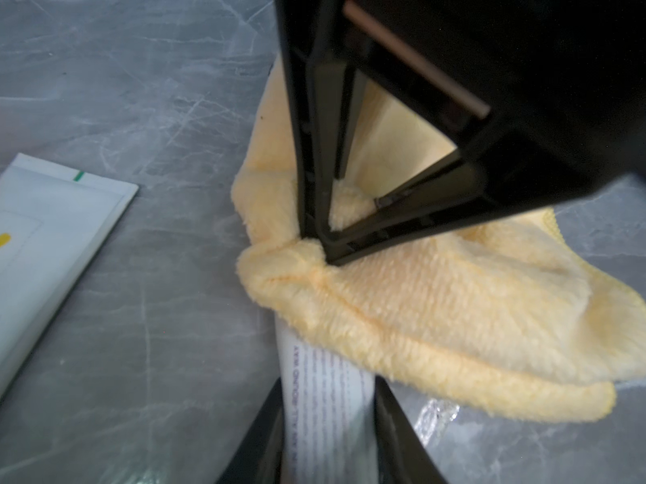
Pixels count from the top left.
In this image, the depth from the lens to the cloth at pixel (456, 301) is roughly 82 millimetres.
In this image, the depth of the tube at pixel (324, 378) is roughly 88 millimetres.
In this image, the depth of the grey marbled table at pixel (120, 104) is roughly 139 millimetres.
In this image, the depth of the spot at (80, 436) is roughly 91 millimetres.
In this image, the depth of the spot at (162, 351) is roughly 101 millimetres.
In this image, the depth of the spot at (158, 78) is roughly 148 millimetres.
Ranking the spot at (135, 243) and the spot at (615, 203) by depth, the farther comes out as the spot at (615, 203).
